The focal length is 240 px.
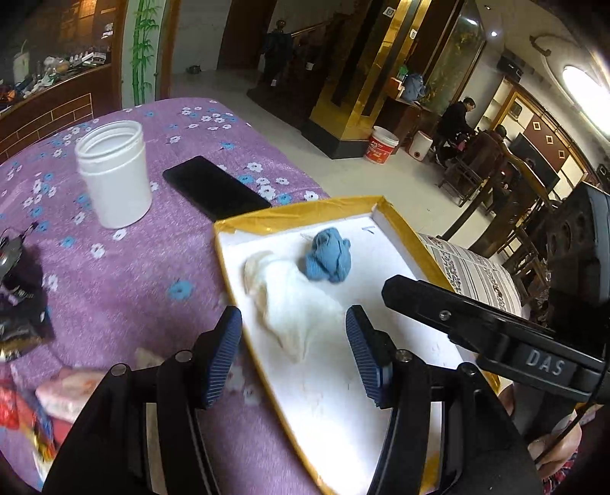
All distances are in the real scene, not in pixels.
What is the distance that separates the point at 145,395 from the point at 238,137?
43.9cm

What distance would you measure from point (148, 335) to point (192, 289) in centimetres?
6.5

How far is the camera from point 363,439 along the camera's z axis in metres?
0.157

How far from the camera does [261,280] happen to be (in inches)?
7.85

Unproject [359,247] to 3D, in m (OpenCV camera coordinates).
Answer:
(0.085, -0.004, 0.295)

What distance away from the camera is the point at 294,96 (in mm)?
2498

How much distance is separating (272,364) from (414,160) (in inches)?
134.57

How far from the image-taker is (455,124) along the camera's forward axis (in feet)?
7.965

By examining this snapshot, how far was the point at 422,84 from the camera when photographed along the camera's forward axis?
170.6cm

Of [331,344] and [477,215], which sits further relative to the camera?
[477,215]

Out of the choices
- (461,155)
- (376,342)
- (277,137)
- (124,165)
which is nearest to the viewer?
(376,342)

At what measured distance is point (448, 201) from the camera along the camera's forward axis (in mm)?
2361

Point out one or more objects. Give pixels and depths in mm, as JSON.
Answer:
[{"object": "open white plastic jar", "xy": [113, 173], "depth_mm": 175}, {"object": "yellow-rimmed white tray", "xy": [297, 213], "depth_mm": 267}, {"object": "black phone", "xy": [214, 189], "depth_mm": 300}, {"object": "balled blue cloth", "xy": [329, 259], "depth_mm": 227}, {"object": "crumpled white cloth", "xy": [290, 305], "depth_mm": 206}, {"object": "purple flowered tablecloth", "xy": [126, 282], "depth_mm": 195}]

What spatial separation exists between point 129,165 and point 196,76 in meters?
4.280

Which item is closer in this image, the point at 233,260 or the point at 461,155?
the point at 233,260

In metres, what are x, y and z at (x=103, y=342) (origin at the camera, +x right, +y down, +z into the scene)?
(-0.175, 0.086, 0.152)

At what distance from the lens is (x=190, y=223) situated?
0.263 meters

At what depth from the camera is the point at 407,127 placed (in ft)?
7.632
